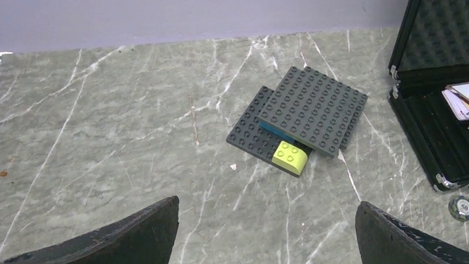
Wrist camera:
To center on the yellow-green brick @ [290, 157], the arm must translate right.
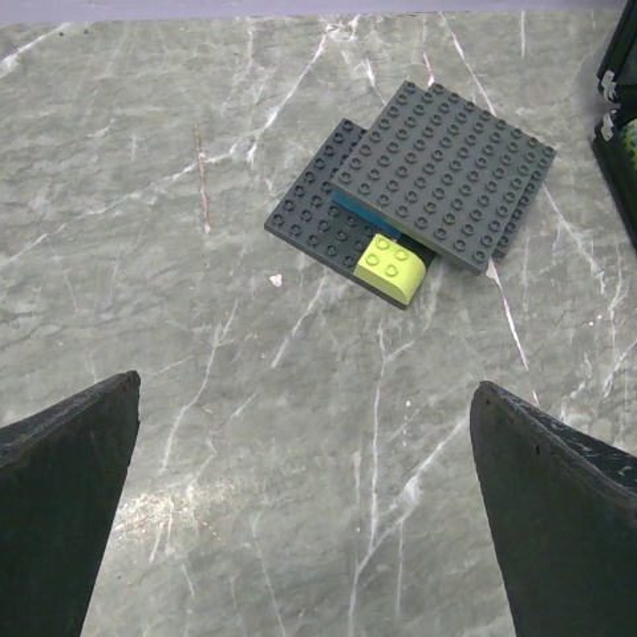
To center on the yellow-green brick @ [392, 268], the arm must translate right.
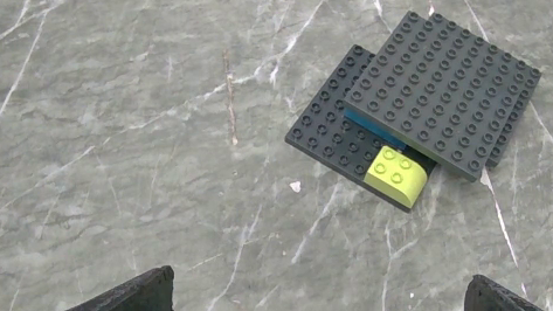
To center on the yellow-green brick @ [395, 175], the arm must translate right.
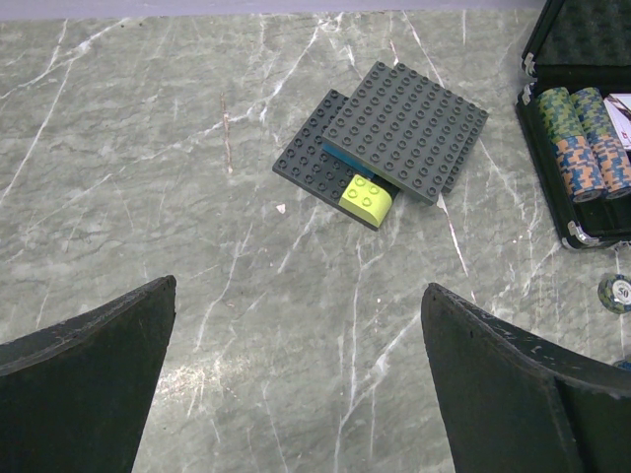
To center on the yellow-green brick @ [366, 201], the arm must translate right.
